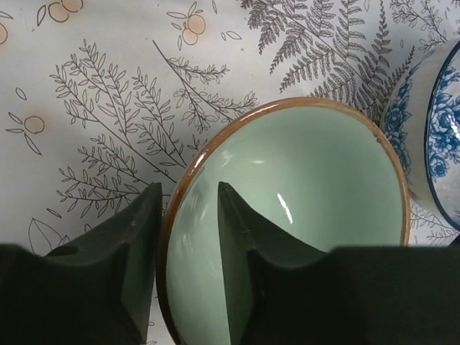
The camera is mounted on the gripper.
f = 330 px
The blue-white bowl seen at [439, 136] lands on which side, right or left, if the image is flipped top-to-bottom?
right
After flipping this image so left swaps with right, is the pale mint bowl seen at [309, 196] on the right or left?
left
